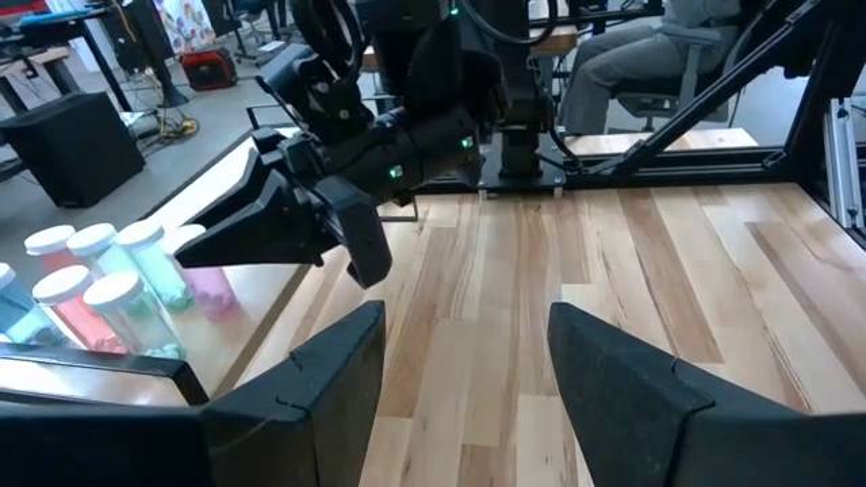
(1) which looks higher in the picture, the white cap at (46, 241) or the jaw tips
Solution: the white cap at (46, 241)
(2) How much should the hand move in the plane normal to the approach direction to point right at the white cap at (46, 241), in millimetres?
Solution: left: 258 and down: 36
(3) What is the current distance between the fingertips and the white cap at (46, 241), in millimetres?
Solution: 308
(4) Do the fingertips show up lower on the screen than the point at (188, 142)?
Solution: yes
